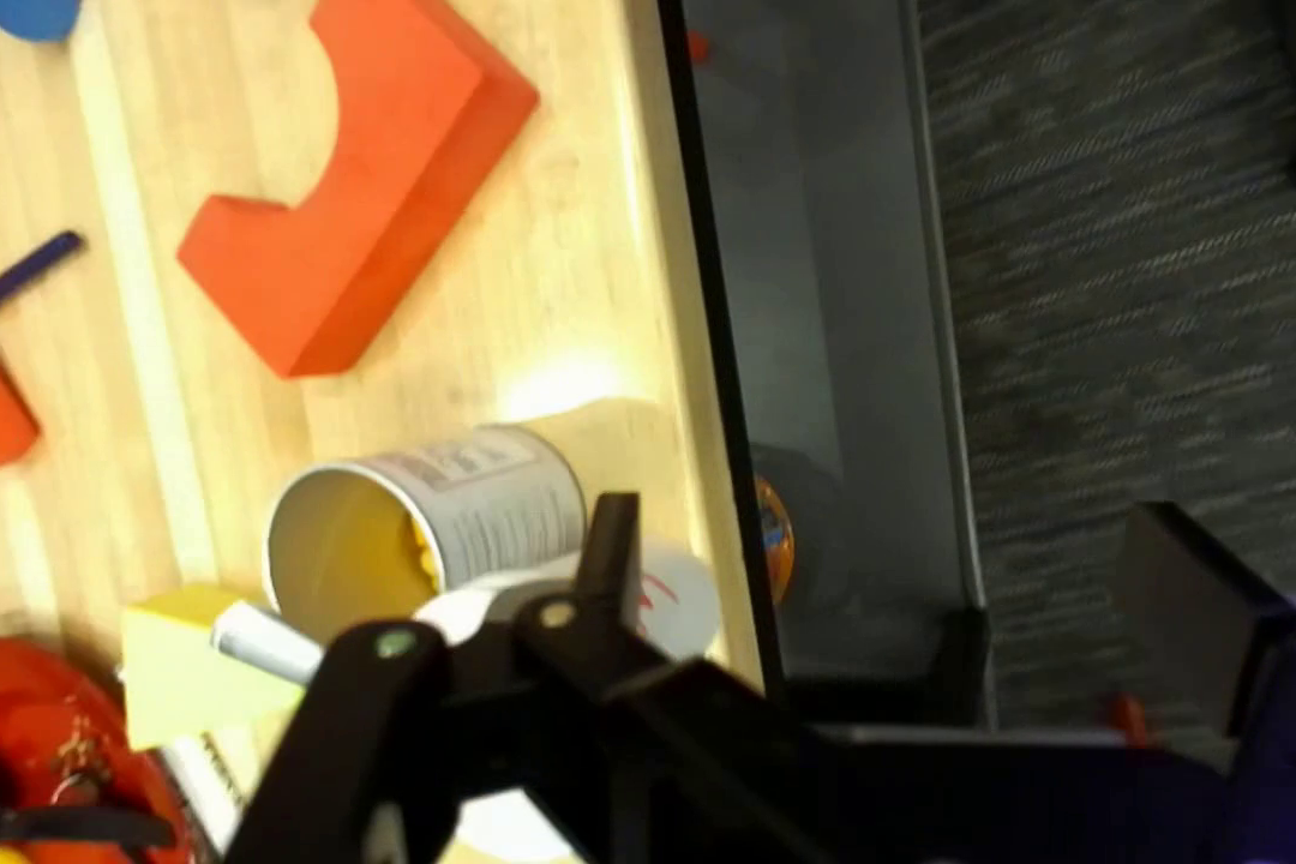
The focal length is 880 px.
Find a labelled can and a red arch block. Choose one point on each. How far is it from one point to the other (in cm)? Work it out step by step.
Labelled can: pixel (479, 496), depth ≈ 29.8 cm
Red arch block: pixel (304, 268), depth ≈ 33.3 cm
Offset in the image plane ≈ 11.3 cm
Depth offset = 33.3 - 29.8 = 3.5 cm
Total distance = √(offset in the image plane² + depth offset²) = √(11.3² + 3.5²) = 11.8 cm
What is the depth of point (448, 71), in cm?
29.9
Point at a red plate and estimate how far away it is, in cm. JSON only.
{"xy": [36, 718], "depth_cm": 50.1}
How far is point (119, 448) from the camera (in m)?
0.45
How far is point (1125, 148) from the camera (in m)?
1.16
